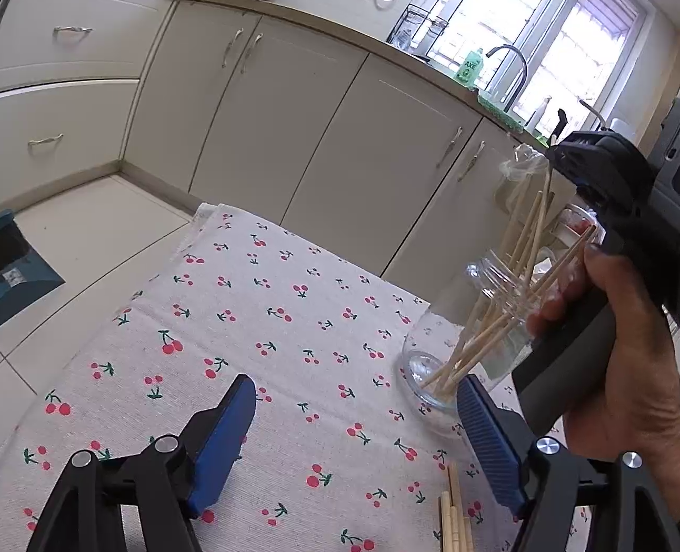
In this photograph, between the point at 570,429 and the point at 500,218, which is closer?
the point at 570,429

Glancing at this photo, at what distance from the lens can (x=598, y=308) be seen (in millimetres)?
126

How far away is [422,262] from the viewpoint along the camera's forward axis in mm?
1020

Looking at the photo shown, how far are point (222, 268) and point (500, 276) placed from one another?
0.203 meters

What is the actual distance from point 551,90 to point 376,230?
4.106ft

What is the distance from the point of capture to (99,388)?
0.390ft

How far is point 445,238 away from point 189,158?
0.903m

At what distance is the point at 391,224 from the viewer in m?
0.987

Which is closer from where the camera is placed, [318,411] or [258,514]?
[258,514]

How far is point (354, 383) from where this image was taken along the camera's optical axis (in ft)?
0.709

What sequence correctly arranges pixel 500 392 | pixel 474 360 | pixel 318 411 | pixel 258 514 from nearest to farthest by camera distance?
pixel 258 514 < pixel 318 411 < pixel 474 360 < pixel 500 392

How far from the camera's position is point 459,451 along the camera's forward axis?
0.203m

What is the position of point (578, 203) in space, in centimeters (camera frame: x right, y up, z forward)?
(68.2, 22.2, 73.8)

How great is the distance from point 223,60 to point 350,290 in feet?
3.141

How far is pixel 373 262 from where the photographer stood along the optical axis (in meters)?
1.056

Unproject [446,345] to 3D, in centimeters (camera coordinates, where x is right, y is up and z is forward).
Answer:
(7.3, -4.7, 21.2)

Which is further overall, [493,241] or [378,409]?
[493,241]

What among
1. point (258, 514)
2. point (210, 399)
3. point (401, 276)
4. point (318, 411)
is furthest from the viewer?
point (401, 276)

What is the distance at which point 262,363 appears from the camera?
7.51 inches

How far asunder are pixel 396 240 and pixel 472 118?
45.0 centimetres

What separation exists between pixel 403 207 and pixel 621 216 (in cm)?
85.2

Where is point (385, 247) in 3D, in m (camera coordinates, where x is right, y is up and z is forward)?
(0.142, 0.091, 1.025)

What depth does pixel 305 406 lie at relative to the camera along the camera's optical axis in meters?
0.181
